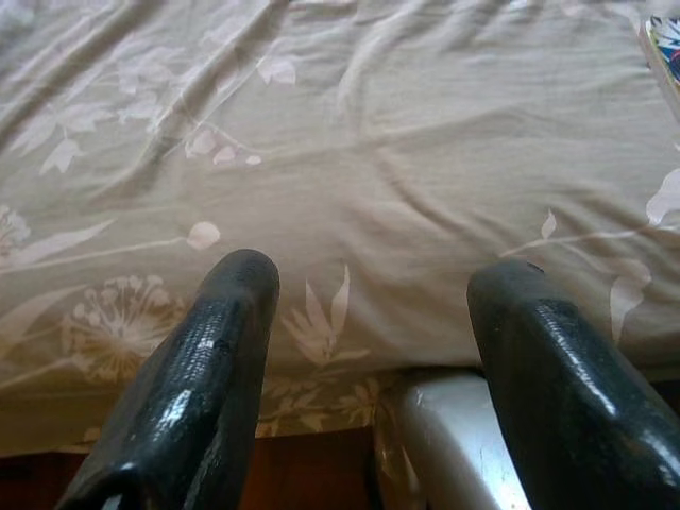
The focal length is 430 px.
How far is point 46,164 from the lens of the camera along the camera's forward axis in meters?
0.31

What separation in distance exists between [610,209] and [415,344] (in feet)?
0.50

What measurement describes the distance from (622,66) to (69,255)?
0.41 meters

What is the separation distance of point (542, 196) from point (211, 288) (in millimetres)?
256

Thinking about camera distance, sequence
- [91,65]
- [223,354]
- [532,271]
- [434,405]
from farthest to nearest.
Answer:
[91,65], [434,405], [532,271], [223,354]

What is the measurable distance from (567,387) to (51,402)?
0.34 meters

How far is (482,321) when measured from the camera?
92 millimetres

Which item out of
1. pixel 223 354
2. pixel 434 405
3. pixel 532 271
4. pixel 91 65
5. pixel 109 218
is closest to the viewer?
pixel 223 354

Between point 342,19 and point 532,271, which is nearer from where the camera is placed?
point 532,271

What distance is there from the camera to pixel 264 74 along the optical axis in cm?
33.6

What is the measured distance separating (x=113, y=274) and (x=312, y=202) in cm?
13.8

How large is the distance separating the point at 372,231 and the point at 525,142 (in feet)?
0.41

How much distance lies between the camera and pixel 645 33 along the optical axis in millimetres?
325

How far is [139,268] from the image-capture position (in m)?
0.28

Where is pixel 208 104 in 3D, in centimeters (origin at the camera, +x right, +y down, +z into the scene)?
(-9.9, -11.5, 32.6)

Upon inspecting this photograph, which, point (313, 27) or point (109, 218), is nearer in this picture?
point (109, 218)

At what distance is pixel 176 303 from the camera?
27.3cm

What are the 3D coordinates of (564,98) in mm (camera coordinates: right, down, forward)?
(164, -114, 306)

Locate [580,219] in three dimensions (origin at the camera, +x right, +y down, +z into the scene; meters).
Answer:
(0.154, -0.023, 0.270)

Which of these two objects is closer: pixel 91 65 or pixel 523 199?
pixel 523 199

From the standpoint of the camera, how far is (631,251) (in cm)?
26.4

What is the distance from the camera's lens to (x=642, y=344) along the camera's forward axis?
10.58 inches

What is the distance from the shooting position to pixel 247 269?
89mm
